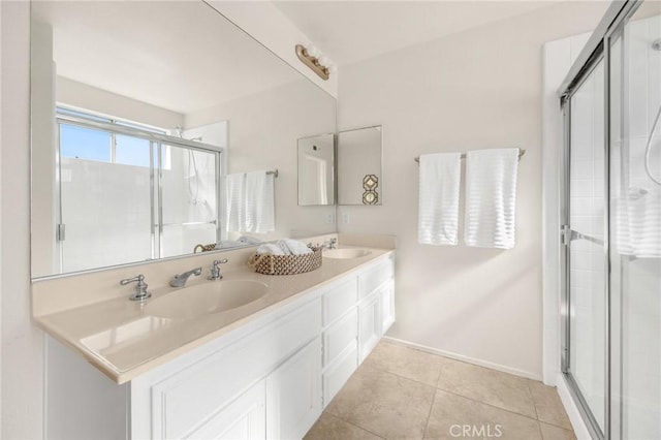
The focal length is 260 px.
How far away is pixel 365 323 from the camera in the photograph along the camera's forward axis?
160cm

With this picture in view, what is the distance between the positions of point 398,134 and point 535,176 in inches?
37.8

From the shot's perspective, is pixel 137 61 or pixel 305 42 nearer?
pixel 137 61

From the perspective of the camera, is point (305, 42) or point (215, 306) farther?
point (305, 42)

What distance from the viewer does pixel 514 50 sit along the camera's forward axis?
5.57 feet

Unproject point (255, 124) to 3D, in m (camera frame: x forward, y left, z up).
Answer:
(1.54, 0.45, 0.57)

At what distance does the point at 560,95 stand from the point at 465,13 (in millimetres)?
787

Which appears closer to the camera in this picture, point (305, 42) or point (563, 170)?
point (563, 170)

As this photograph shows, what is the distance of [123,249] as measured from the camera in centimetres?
97

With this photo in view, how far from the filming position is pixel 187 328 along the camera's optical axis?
0.70 m

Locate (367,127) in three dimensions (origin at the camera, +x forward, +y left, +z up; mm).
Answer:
(2193, -310, 782)

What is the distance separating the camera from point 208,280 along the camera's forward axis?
117 centimetres

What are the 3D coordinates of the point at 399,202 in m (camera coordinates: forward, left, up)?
(2.09, -0.55, 0.14)

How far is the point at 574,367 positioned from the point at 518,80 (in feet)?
5.84

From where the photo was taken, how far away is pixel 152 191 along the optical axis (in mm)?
1066

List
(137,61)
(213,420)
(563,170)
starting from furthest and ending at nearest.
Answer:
(563,170) → (137,61) → (213,420)

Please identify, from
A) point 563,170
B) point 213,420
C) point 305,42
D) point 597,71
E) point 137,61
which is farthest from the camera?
point 305,42

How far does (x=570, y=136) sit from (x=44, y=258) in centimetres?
248

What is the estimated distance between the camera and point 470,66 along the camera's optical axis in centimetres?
183

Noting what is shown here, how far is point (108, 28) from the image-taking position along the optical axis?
92 cm

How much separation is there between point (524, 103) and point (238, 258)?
2015mm

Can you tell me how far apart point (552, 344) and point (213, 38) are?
261 centimetres

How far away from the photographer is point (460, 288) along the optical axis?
189cm
